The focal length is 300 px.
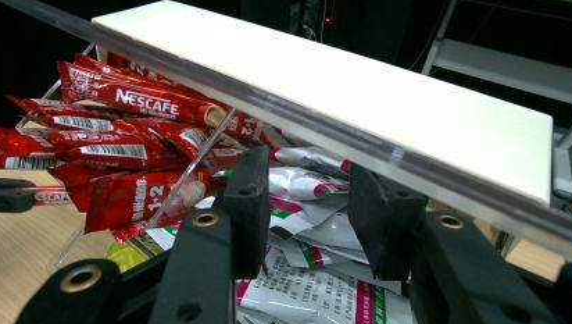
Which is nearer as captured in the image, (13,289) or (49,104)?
(49,104)

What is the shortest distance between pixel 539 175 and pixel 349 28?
1.71m

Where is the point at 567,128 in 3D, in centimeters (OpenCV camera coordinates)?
(157.8, -18.7, 168.5)

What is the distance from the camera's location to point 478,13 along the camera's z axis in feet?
5.14

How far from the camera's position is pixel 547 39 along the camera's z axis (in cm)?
142.4

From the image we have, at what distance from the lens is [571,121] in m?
1.66

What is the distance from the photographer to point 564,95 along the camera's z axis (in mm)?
1425

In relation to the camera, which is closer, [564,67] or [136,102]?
[136,102]

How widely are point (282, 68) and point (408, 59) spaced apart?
1758 millimetres

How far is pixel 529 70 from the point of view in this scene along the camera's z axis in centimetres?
147.5

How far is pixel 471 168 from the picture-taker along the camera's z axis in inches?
4.35

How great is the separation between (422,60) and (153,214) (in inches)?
76.86

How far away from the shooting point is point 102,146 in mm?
154

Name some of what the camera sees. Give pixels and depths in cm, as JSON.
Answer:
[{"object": "white sachets", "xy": [304, 184], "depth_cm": 13.6}]

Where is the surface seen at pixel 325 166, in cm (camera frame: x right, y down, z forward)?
(2.0, 0.2, 15.0)

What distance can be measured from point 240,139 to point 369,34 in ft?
5.14

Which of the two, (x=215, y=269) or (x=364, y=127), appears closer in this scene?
(x=215, y=269)

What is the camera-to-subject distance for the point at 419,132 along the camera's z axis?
0.13 metres
